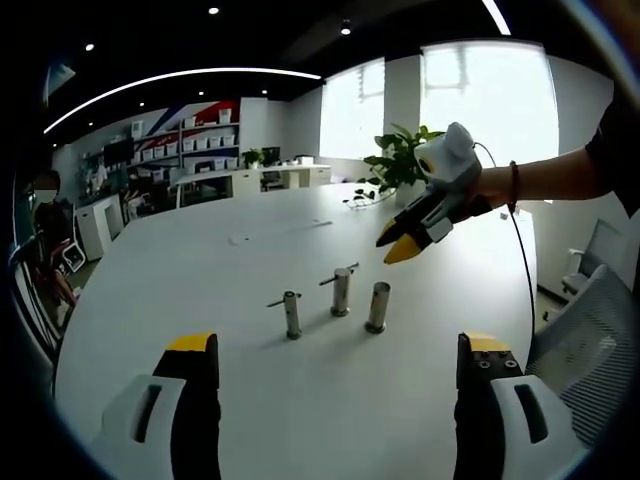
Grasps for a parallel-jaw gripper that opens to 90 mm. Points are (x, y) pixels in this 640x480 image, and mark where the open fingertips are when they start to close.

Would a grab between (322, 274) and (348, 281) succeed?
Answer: No

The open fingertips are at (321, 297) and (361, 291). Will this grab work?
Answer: Yes

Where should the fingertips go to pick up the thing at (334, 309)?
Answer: [[326, 283], [356, 300]]

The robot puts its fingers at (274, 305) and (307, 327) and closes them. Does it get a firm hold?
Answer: Yes

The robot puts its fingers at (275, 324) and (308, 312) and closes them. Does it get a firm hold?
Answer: Yes

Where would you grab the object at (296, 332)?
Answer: [[282, 333], [299, 300]]

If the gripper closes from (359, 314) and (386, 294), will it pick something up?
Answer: Yes

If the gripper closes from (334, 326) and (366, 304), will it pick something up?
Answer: No

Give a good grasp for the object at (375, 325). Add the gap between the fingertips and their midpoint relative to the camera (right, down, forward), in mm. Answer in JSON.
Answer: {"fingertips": [[358, 297], [399, 317]], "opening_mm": 58, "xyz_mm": [54, 75, 240]}

